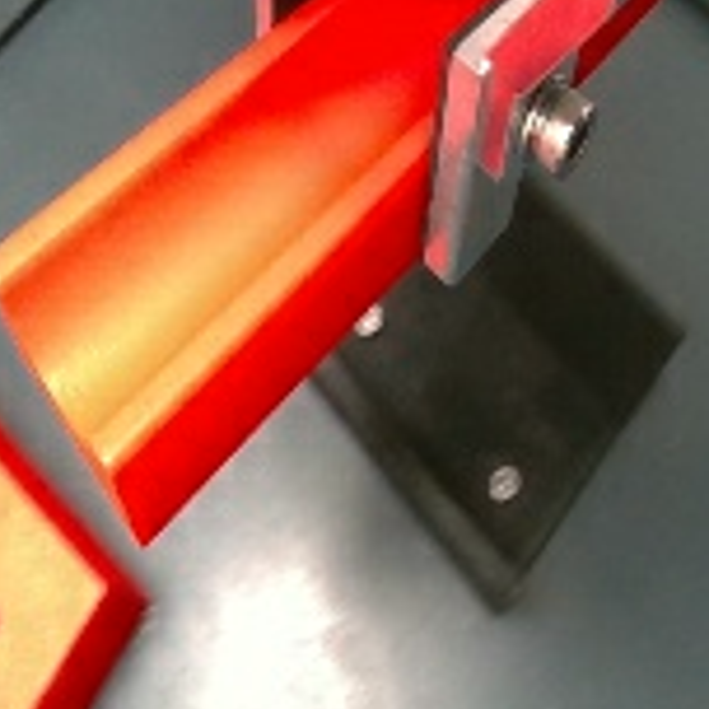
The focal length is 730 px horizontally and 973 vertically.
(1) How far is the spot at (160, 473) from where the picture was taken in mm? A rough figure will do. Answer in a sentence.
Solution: The picture puts the spot at (160, 473) at a depth of 113 mm.
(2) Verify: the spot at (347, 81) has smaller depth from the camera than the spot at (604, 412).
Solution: Yes
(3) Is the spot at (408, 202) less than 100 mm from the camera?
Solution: No
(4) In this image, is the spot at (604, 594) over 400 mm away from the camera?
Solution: No
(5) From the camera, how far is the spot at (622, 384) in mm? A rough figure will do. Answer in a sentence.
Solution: The spot at (622, 384) sits 291 mm from the camera.
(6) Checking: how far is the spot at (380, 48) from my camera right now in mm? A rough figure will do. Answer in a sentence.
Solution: From where the picture was taken, the spot at (380, 48) is about 140 mm away.
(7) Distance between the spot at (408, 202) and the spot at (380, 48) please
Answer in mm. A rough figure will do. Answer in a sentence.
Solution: The vector from the spot at (408, 202) to the spot at (380, 48) has a length of 25 mm.
